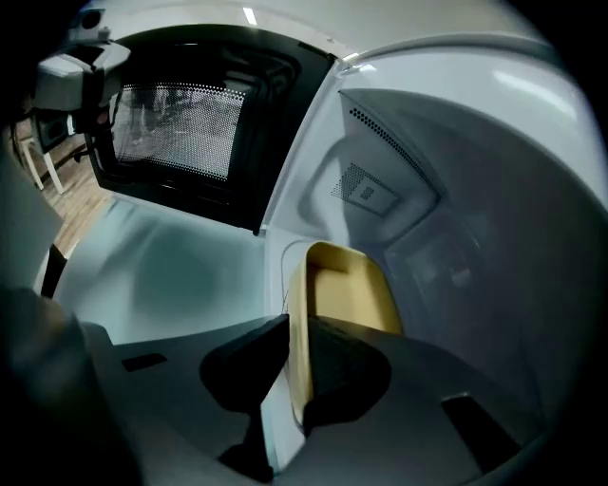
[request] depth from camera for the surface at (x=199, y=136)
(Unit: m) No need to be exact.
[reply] About 0.13 m.
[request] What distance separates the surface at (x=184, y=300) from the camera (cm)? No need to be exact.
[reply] About 15 cm.
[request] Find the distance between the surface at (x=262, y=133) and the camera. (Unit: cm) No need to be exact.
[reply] About 13 cm.
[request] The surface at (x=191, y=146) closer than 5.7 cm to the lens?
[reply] No.
